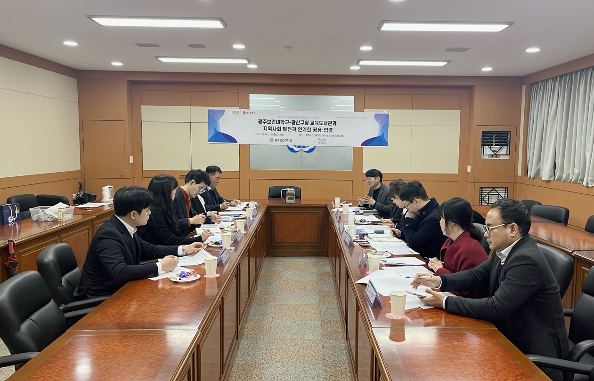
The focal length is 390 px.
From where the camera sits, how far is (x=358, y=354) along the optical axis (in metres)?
2.09

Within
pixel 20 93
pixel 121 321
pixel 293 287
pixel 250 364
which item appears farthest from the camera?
pixel 20 93

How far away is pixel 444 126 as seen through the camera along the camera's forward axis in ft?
22.7

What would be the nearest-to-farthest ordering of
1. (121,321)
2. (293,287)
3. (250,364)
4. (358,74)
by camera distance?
1. (121,321)
2. (250,364)
3. (293,287)
4. (358,74)

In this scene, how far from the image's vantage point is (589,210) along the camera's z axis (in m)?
5.08

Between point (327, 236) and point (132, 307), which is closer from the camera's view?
point (132, 307)

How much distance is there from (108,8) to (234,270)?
2.75 metres

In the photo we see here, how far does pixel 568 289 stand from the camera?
307 cm

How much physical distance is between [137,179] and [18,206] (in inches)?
121

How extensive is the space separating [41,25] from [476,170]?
644cm

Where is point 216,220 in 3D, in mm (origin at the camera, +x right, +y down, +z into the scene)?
(-810, 307, 3979)

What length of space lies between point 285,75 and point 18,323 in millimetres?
5665

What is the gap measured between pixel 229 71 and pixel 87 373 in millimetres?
5701

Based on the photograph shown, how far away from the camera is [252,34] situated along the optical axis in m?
4.28

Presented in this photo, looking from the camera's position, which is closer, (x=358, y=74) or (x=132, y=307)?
(x=132, y=307)

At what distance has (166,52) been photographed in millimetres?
5199

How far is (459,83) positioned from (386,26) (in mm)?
3188

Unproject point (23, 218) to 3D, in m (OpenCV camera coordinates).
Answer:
(-2.85, 0.29, 4.09)

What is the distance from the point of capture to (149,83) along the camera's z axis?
6758 millimetres

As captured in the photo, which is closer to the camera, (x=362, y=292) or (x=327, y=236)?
(x=362, y=292)

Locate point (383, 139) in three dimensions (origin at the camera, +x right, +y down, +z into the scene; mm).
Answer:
(1510, -895, 6887)

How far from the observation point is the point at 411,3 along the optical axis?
10.9 feet

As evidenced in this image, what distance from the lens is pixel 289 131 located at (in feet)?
22.6
